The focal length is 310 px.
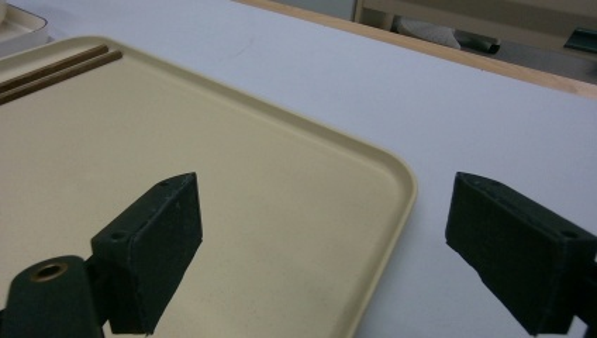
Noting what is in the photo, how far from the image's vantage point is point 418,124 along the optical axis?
0.860ft

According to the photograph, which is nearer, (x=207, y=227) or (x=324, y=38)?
(x=207, y=227)

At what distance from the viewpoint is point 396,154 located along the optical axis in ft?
0.700

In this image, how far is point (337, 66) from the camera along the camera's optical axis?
33.0 centimetres

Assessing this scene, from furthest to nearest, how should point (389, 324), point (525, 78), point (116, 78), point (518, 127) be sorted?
1. point (525, 78)
2. point (116, 78)
3. point (518, 127)
4. point (389, 324)

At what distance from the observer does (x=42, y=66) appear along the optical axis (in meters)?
0.286

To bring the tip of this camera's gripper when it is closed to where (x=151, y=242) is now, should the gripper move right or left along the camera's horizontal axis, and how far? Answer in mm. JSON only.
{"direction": "left", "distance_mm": 41}

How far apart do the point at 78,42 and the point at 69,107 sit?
4.54 inches

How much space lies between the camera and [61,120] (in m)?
0.243

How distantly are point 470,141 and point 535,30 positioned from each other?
4.005 ft

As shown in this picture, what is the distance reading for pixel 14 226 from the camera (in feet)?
0.571

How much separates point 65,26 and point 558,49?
145.7cm

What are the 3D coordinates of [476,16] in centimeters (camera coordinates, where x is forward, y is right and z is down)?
(117.7, 69.2, -59.1)

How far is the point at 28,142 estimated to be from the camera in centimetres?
22.3

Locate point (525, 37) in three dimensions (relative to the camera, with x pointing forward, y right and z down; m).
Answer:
(1.134, 0.851, -0.491)

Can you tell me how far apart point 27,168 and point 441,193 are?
0.920 feet

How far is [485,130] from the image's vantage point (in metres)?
0.260

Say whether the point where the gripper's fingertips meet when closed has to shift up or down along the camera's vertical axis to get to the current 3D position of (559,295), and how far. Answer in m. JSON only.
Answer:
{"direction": "down", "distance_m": 0.021}

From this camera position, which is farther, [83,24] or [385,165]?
[83,24]

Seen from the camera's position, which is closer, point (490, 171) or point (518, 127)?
point (490, 171)

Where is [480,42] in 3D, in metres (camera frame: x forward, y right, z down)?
(1.780, 1.071, -0.737)

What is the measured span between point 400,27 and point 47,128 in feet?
6.151

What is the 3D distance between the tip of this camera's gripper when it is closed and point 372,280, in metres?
0.064

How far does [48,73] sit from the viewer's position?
28.7cm

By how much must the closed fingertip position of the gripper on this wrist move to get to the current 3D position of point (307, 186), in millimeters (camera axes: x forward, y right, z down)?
(92, -2, 5)

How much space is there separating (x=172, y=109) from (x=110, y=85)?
0.248 feet

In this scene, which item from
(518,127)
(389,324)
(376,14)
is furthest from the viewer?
(376,14)
